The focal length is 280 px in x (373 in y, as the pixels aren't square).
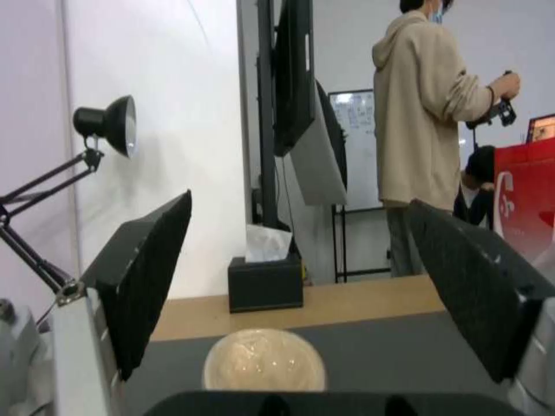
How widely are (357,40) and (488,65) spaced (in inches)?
58.55

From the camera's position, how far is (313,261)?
322.2 centimetres

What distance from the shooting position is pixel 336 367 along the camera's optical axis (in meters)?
0.484

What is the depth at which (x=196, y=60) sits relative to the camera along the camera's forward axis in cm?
88.9

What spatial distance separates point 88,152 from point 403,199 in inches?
48.60

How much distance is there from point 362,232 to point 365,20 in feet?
5.823

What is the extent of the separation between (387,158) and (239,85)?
2.661ft

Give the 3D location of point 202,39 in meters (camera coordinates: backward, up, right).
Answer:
(-0.888, 0.403, -0.240)

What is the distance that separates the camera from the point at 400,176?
4.336 ft

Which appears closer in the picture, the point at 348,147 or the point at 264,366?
the point at 264,366

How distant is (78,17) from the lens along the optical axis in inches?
34.20

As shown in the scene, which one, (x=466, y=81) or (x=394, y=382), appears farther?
(x=466, y=81)

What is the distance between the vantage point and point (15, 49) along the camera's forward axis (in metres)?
0.833

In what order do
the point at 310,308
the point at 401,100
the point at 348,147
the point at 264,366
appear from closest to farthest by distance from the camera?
1. the point at 264,366
2. the point at 310,308
3. the point at 401,100
4. the point at 348,147

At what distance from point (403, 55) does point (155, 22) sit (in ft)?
3.493

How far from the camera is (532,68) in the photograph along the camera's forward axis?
10.176ft

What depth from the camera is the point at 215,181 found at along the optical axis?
898mm

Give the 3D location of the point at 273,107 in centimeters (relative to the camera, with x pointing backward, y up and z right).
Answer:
(-116.0, 31.3, -1.6)

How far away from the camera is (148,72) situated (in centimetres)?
88.3

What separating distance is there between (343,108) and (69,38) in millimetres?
2476

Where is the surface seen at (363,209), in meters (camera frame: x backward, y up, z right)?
(-2.906, -0.009, 0.884)

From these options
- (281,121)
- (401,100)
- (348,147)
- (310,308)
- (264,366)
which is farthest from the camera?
(348,147)

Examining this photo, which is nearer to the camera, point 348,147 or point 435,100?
point 435,100
